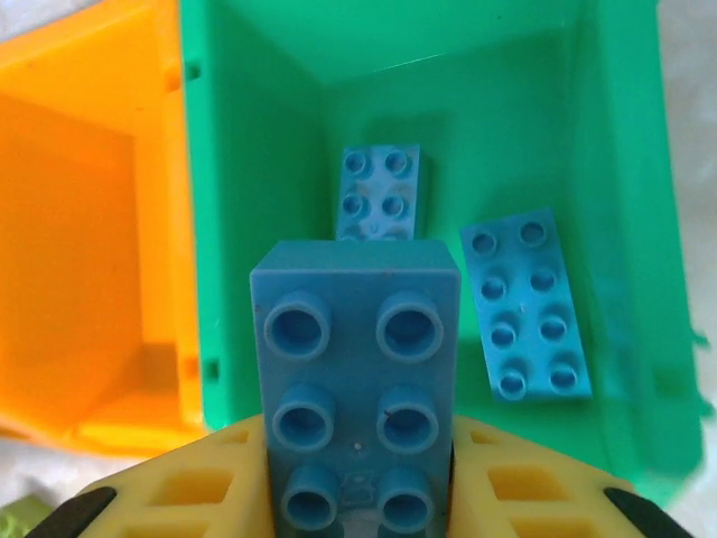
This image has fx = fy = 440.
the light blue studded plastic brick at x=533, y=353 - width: 3.0 cm
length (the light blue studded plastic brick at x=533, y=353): 6.1 cm
